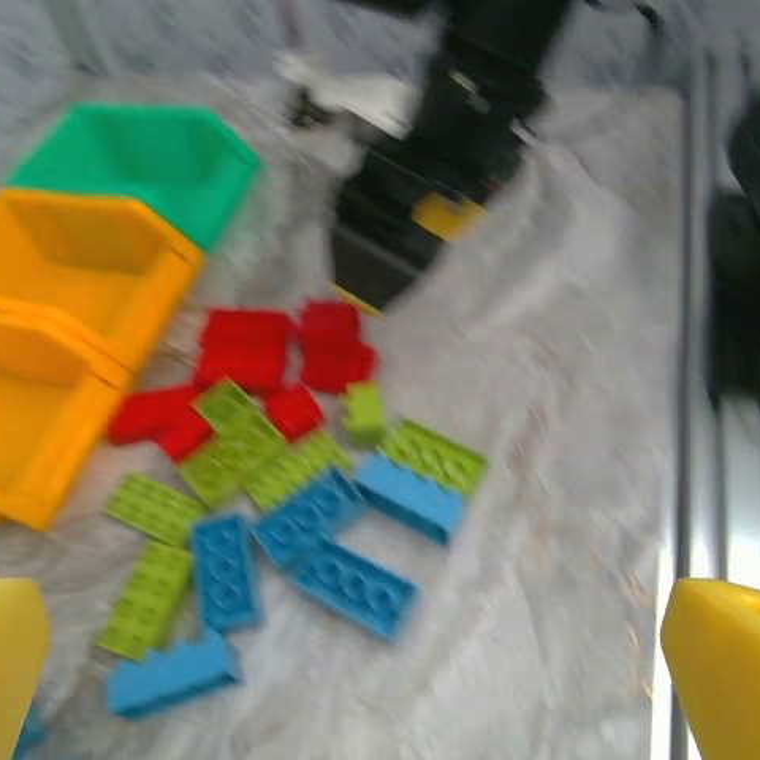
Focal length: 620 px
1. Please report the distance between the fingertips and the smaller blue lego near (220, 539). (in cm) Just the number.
29.1
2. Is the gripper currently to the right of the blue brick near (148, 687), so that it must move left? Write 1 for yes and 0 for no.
1
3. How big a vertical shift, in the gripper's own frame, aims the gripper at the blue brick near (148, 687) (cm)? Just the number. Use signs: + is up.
-20.4
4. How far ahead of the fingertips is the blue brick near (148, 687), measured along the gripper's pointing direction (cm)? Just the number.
14.5
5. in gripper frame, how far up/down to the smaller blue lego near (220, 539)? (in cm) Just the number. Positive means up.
-17.1
